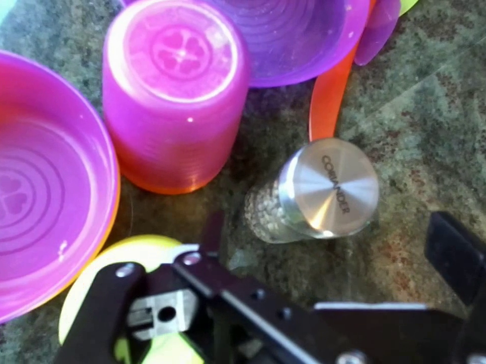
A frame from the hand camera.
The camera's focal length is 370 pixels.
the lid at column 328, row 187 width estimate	0.044 meters
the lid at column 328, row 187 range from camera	0.159 meters
